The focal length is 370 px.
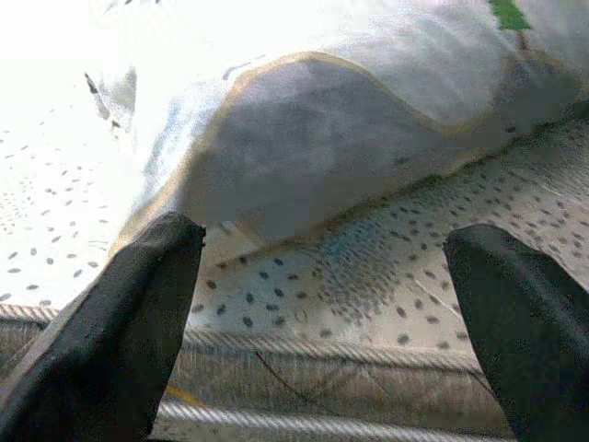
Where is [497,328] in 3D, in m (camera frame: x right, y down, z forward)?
(0.042, 0.024, 0.079)

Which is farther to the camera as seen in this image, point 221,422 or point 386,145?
point 221,422

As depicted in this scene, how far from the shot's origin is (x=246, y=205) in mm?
205

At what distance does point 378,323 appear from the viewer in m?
0.261

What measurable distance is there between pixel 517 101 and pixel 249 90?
239 mm

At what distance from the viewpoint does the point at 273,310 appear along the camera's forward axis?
26.2 cm

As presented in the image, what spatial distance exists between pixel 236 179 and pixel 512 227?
0.860 feet

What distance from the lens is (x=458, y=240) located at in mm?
95

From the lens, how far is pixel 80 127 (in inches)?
15.47

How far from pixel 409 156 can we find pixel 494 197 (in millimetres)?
154

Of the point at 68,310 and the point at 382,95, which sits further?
the point at 382,95

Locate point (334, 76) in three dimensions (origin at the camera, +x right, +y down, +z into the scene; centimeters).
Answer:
(2.2, -7.9, 21.5)

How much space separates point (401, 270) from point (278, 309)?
0.338 feet

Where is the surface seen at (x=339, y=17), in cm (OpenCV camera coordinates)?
(2.7, -12.5, 23.8)

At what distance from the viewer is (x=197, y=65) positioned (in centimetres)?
19.8

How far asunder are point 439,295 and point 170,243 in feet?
0.809

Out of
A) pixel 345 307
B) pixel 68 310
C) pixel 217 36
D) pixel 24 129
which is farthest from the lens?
pixel 24 129

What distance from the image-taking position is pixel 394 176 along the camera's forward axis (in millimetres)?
262

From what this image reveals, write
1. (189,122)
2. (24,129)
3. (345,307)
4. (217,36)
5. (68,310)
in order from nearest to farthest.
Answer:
1. (68,310)
2. (189,122)
3. (217,36)
4. (345,307)
5. (24,129)

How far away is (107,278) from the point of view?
0.219ft

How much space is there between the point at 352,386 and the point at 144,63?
0.780ft

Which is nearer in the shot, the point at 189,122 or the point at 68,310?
the point at 68,310

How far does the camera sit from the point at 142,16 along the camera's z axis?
259mm
